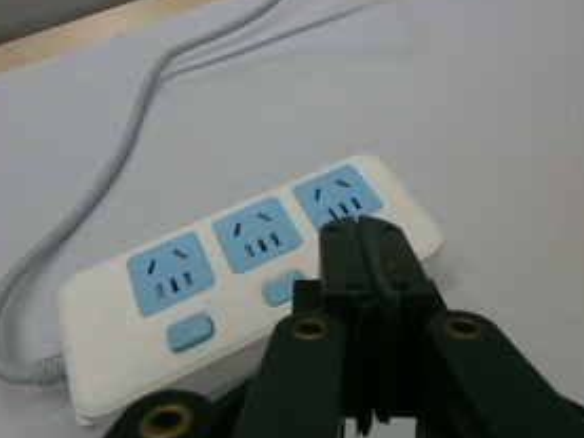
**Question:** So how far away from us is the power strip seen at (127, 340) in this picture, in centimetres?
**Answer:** ~19.1 cm.

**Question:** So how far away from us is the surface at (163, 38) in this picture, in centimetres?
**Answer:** ~39.1 cm.

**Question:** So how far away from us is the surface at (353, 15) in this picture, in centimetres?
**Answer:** ~38.0 cm.

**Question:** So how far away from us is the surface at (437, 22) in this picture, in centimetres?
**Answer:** ~36.0 cm.

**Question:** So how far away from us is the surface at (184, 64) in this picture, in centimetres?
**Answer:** ~36.4 cm.

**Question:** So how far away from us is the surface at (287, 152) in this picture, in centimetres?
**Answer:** ~28.9 cm.

